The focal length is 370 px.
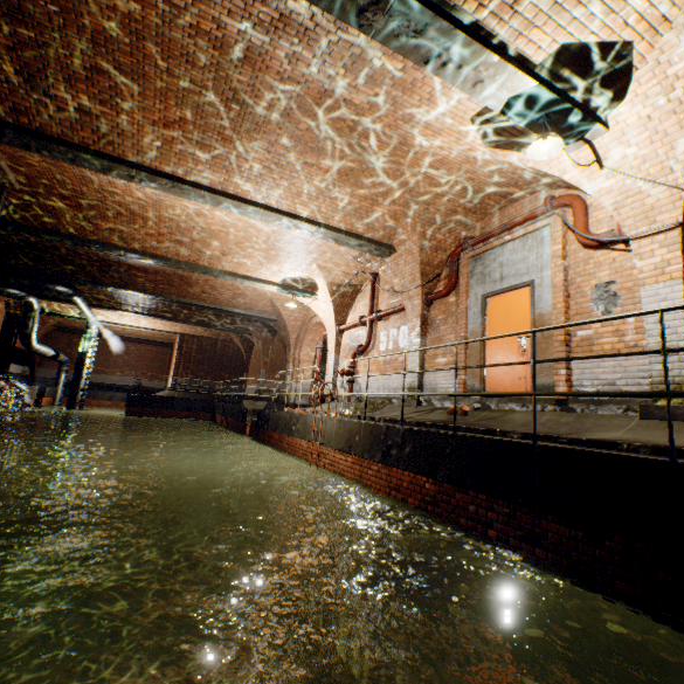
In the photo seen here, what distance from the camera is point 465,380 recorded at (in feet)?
26.9

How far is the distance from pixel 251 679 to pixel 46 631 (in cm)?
524

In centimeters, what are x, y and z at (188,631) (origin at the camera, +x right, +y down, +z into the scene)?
(-351, 661, 857)

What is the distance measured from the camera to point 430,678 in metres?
5.04

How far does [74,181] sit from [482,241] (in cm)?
940

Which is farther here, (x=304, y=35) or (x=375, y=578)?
(x=375, y=578)

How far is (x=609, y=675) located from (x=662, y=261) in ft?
15.9

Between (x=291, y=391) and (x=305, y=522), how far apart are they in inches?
358

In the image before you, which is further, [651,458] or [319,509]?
[319,509]

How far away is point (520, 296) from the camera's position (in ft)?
24.0

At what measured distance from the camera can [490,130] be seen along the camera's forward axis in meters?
5.71

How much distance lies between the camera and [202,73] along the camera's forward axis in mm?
5334

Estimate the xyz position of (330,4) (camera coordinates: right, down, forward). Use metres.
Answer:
(-0.13, -3.53, 3.85)

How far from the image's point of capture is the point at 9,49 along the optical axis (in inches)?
202

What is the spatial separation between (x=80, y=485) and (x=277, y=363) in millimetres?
12182

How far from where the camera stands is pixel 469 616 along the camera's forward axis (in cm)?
466

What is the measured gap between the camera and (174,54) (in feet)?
16.6

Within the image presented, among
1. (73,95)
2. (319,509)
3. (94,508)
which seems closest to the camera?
(73,95)

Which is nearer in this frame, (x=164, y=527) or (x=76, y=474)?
(x=164, y=527)

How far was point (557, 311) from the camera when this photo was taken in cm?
650

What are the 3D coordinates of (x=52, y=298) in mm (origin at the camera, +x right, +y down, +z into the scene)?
(-14513, -2176, 18366)

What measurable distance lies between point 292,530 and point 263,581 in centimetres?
177

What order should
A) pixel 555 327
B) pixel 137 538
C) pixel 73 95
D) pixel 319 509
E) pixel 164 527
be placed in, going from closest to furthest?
pixel 555 327
pixel 73 95
pixel 319 509
pixel 137 538
pixel 164 527
